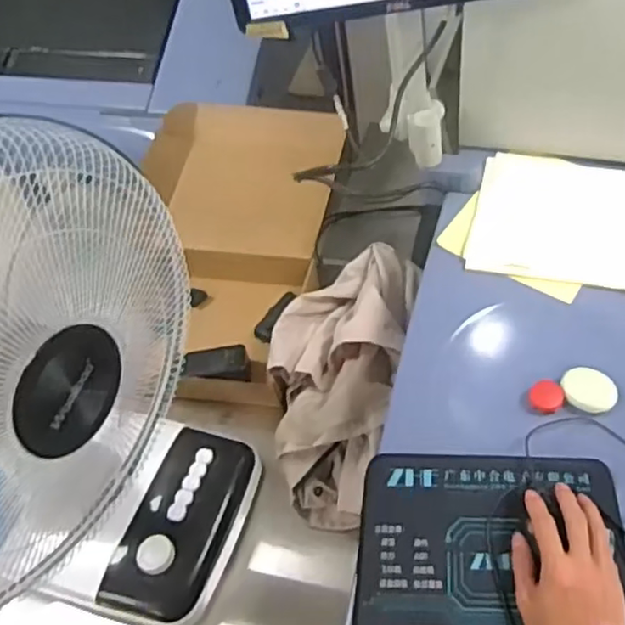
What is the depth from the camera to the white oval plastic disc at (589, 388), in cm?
74.0
